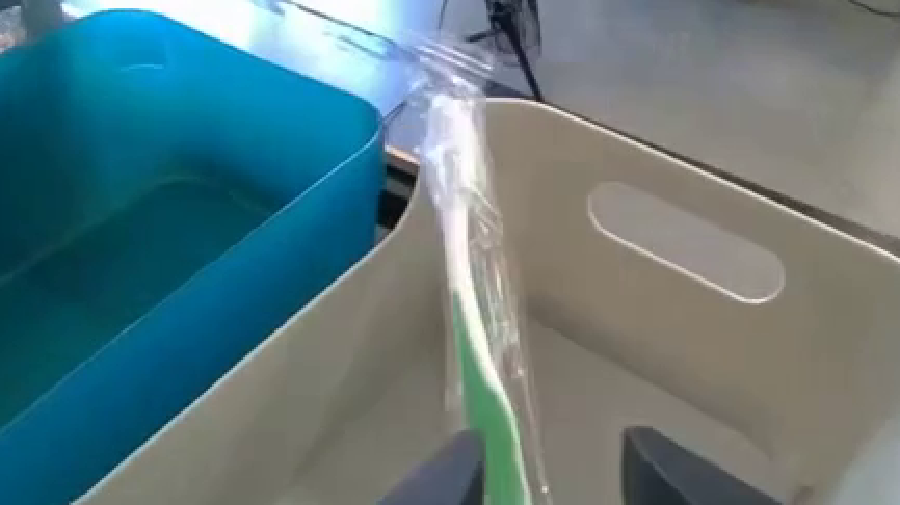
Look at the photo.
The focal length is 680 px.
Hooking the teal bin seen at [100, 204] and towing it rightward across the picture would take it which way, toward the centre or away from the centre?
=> Toward the centre
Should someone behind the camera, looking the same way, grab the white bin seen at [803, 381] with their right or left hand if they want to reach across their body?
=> Left
